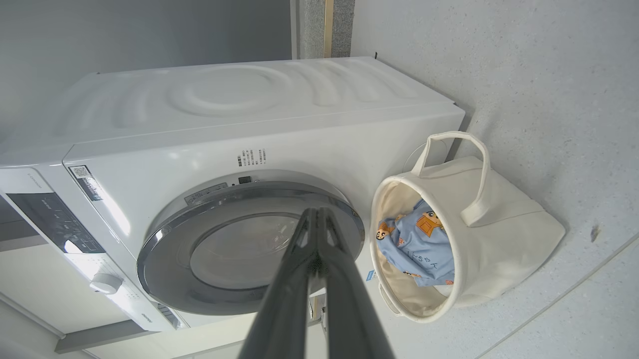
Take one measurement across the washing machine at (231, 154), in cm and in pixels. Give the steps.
Actual span ≈ 68.7 cm
Edge pixels: (225, 64), (244, 314)
Span in pixels = √((244 - 225)² + (314 - 64)²) = 251 px
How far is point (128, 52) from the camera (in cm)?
95.5
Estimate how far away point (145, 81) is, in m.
0.574
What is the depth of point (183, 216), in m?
0.421
